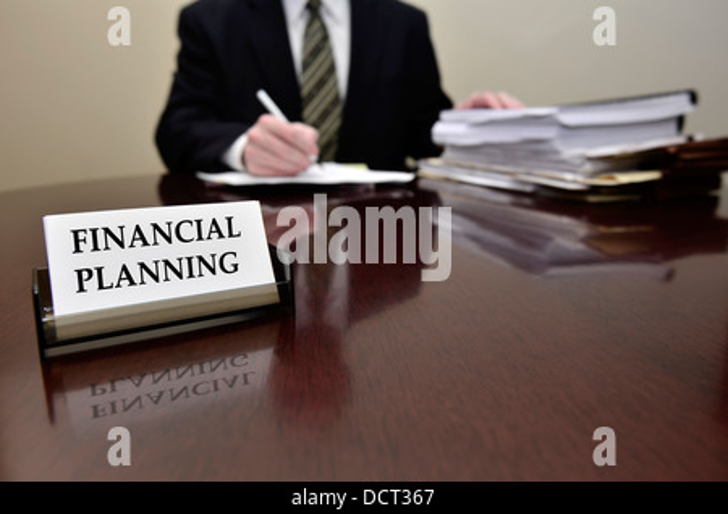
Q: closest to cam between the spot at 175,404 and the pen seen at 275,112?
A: the spot at 175,404
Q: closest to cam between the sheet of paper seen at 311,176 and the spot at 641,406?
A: the spot at 641,406
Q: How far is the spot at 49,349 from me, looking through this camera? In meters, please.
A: 0.483 m
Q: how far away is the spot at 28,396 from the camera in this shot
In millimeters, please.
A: 450 mm
